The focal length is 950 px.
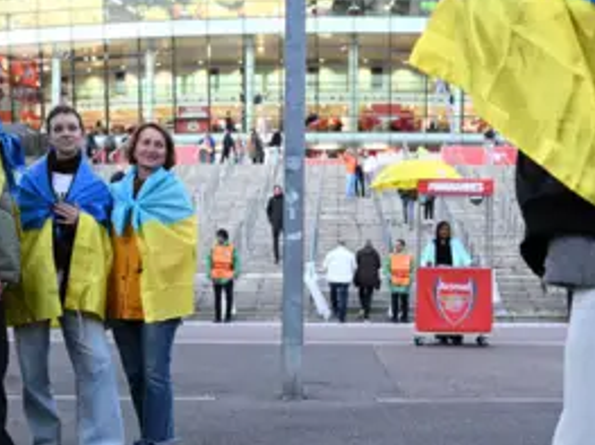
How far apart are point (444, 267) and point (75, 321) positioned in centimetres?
982

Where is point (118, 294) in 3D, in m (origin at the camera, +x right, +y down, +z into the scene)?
(-0.98, 0.40, 5.26)

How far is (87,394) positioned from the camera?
4.92 metres

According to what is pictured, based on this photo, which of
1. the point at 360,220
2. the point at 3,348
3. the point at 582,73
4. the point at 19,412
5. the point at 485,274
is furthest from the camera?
the point at 360,220

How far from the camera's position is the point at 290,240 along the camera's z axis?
844 cm

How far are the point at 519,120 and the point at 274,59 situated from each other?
52570mm

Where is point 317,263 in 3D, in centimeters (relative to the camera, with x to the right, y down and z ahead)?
(51, 101, 2341)

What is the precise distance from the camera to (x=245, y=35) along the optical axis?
5120 centimetres

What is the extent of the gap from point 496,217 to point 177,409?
20.2 m

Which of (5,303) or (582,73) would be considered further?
(5,303)

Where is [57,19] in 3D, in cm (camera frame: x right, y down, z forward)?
(-1327, -1125, 5404)

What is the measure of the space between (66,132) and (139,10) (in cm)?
4971

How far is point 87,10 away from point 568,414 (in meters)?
54.2

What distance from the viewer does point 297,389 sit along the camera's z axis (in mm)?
8102

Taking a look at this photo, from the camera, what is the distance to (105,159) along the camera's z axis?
35739 mm

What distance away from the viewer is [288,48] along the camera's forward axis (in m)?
8.43

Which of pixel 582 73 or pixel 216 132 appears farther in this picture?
pixel 216 132

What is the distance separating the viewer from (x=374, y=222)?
2588 centimetres

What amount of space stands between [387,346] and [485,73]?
1143 centimetres

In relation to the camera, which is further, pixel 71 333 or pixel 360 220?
pixel 360 220

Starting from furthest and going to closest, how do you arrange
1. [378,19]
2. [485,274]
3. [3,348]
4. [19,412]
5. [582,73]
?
[378,19], [485,274], [19,412], [3,348], [582,73]

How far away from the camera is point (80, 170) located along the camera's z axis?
5.19m

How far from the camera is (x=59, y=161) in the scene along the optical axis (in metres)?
5.17
